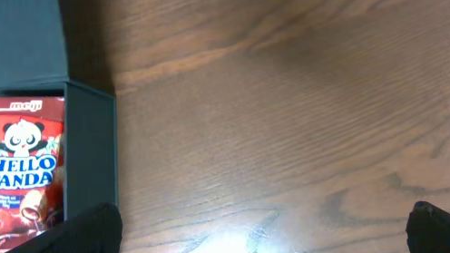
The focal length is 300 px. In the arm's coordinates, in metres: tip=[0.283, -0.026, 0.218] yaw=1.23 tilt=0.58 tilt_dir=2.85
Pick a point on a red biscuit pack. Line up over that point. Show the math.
Red biscuit pack: pixel (24, 170)
Where the gripper would land: (271, 181)
Error right in the image ≈ -0.217 m
Error up in the image ≈ 0.012 m
Image right, in the arm's axes = (cos(yaw), sin(yaw)) = (cos(1.23), sin(1.23)) = (0.334, 0.942)
Image up, in the arm's axes = (-sin(yaw), cos(yaw)) = (-0.942, 0.334)
Move = error right × image right + error up × image up = -0.217 × (0.334, 0.942) + 0.012 × (-0.942, 0.334) = (-0.084, -0.200) m
Target = tip + move = (0.283, -0.026) + (-0.084, -0.200) = (0.199, -0.226) m
Distance to move = √((-0.084)² + (-0.200)²) = 0.217 m
Lined up to begin with (within 0.02 m)? 0.217 ≥ 0.02, so no
